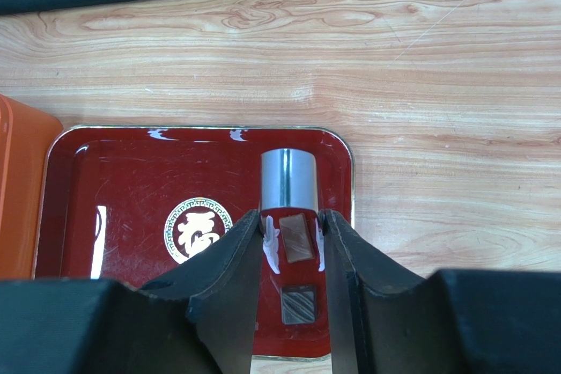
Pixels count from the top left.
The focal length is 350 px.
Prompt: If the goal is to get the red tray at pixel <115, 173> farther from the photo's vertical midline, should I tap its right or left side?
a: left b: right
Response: b

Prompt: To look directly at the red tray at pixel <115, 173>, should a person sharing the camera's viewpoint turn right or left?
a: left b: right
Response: a

